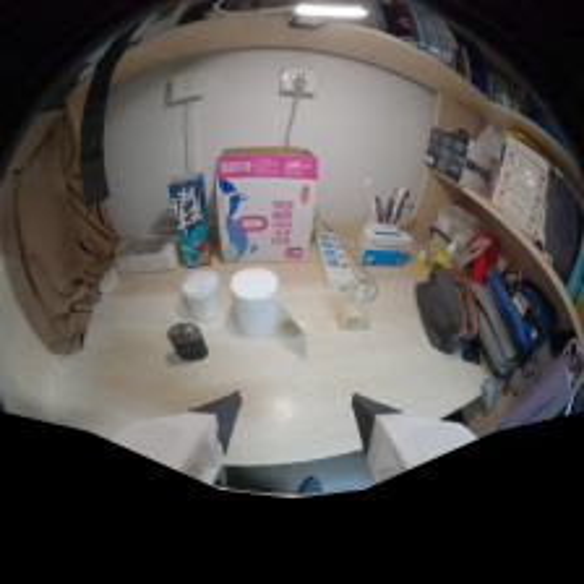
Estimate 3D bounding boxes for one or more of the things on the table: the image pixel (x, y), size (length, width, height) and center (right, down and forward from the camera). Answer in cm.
- black container: [189, 342], [5.7, 2.3, 8.1], [-17.2, 9.0, 35.0] cm
- white paper roll: [256, 298], [12.6, 7.2, 10.6], [-4.1, 2.6, 41.1] cm
- white cotton swab container: [202, 295], [6.9, 6.7, 7.8], [-17.3, 1.2, 43.2] cm
- clear glass bottle: [353, 314], [6.2, 4.1, 10.5], [12.5, 2.9, 42.5] cm

